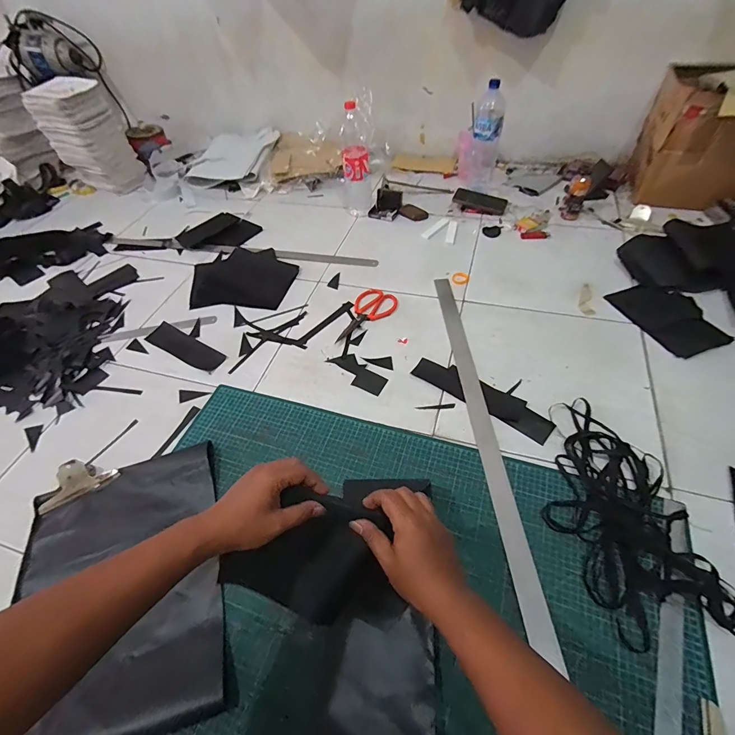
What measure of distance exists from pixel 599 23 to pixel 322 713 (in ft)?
5.690

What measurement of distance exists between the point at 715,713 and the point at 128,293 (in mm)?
1446

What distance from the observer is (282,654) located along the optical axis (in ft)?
1.746

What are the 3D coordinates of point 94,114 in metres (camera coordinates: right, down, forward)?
(-1.000, -0.928, 1.381)

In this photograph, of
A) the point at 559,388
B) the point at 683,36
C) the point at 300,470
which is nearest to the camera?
the point at 300,470

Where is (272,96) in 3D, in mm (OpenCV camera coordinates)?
(-388, -1107, 1538)

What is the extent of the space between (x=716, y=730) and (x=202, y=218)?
5.416ft

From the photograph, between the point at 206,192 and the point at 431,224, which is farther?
the point at 206,192

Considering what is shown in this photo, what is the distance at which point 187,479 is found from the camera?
0.691m

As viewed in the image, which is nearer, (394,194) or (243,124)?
(394,194)

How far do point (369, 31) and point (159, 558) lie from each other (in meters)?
1.670

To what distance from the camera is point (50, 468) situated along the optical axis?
0.756m

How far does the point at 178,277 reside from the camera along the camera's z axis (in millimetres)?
1142

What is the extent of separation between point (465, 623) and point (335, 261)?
3.221ft

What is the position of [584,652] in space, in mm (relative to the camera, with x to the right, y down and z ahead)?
(287, 378, 498)

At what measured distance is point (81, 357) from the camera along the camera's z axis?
3.068 ft

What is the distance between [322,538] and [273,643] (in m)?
0.227

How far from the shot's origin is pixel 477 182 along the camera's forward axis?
4.314ft

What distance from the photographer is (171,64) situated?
1.543 metres

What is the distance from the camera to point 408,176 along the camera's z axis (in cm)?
144.6

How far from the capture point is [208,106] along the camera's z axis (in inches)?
63.85

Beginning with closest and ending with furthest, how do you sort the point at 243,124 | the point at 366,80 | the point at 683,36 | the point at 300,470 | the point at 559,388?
the point at 300,470 → the point at 559,388 → the point at 683,36 → the point at 366,80 → the point at 243,124

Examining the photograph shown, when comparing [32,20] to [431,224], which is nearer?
[431,224]
